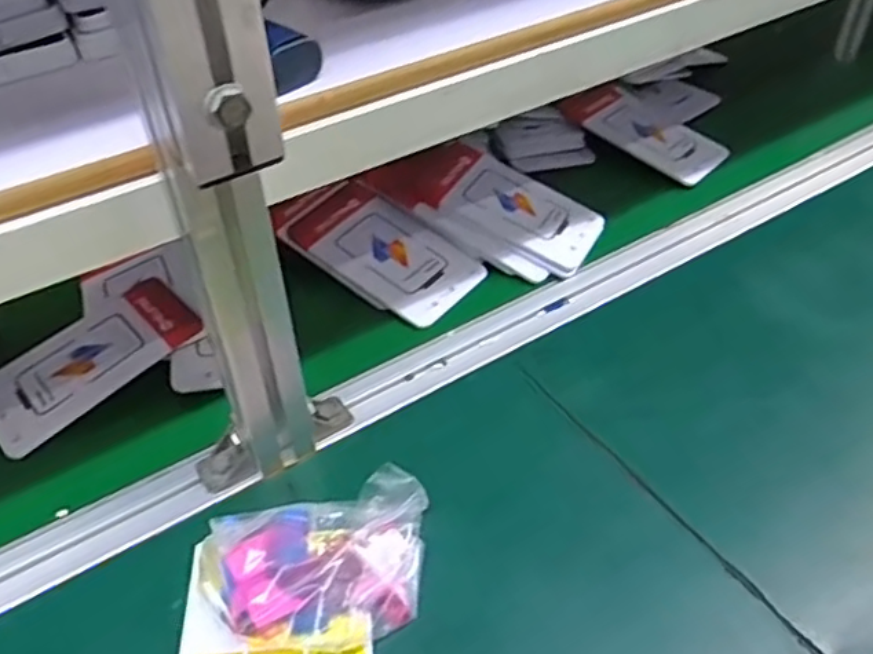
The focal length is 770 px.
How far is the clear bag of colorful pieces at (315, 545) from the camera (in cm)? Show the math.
Edges: (201, 554), (424, 554)
Physical span: about 12.8 cm
Span in pixels = 424 - 201 = 223 px
Depth = focal length * physical span / span in pixels = 770 * 12.8 / 223 = 44.2 cm
